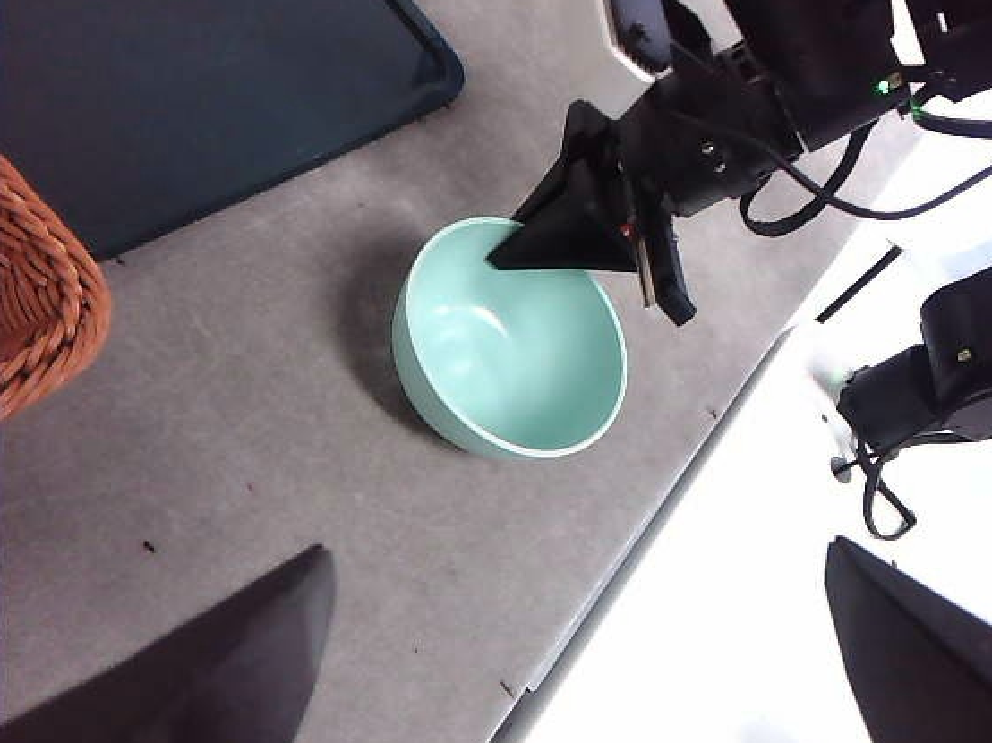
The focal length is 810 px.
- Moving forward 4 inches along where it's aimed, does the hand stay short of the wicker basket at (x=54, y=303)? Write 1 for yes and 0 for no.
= 1
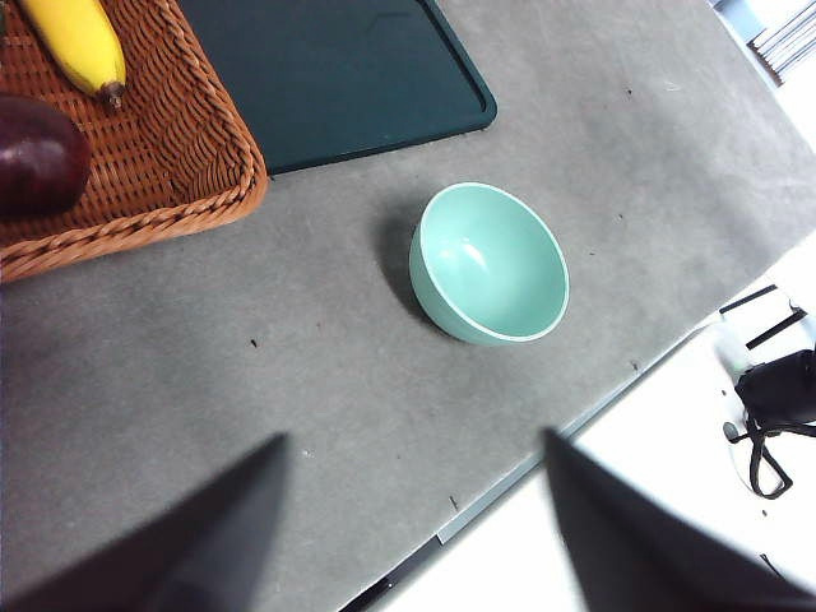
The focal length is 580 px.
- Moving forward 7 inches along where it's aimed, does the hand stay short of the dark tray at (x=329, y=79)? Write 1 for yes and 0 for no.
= 1
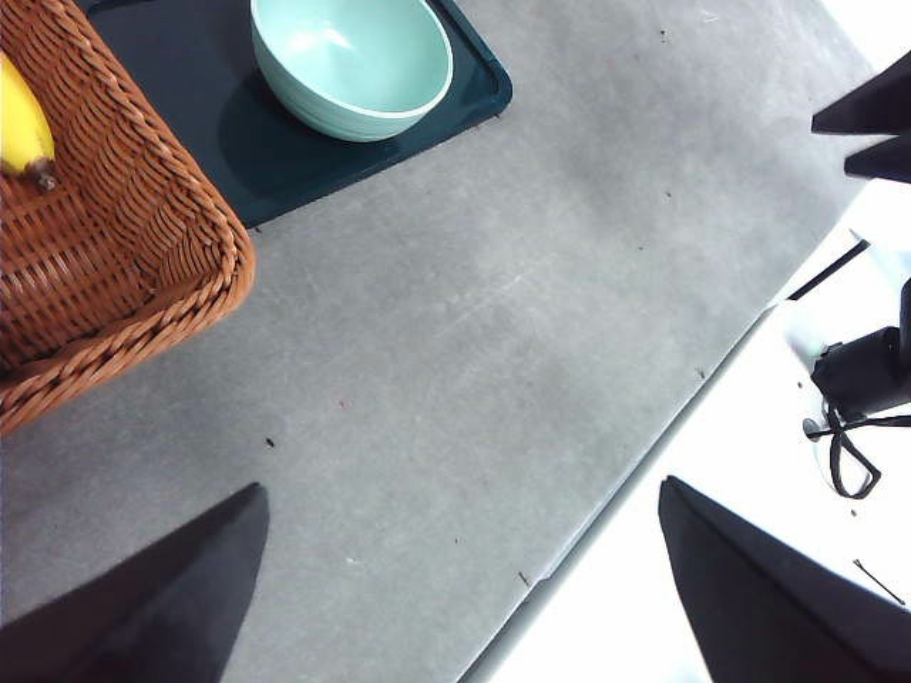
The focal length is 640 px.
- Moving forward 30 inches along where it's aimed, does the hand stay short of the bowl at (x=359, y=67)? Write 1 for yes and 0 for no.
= 0
